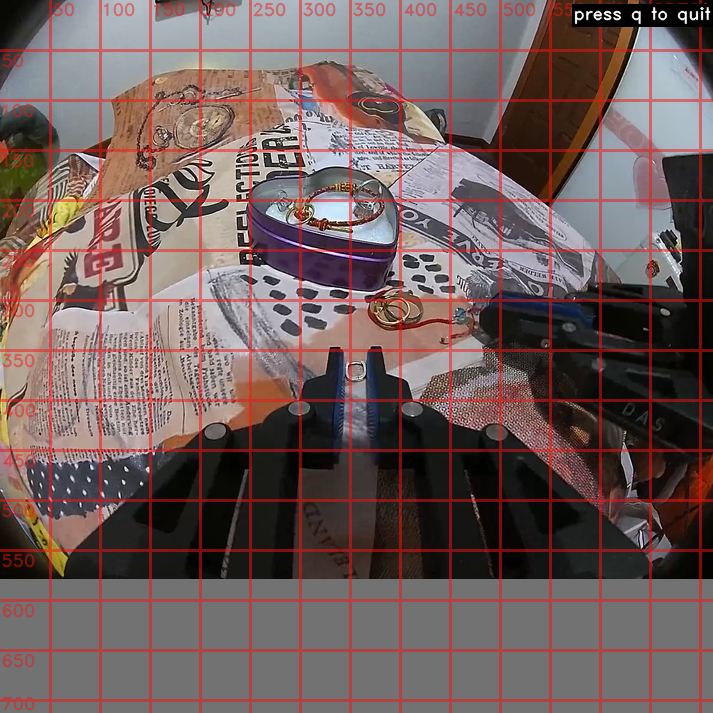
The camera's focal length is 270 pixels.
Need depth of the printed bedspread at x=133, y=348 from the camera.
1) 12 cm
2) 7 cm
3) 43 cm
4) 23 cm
1
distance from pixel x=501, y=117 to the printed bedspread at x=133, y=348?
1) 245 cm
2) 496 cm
1
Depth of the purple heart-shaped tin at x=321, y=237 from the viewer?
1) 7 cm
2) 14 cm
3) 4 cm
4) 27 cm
2
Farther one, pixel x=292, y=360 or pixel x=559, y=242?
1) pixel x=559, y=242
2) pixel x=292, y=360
1
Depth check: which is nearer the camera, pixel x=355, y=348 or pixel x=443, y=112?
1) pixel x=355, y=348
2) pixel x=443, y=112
1
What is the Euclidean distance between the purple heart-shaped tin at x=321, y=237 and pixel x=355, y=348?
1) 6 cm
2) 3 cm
1
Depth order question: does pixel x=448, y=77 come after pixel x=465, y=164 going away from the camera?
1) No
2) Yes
2
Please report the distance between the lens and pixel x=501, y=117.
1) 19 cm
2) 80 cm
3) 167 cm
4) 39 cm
3
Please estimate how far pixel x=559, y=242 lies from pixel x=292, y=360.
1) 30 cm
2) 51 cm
1
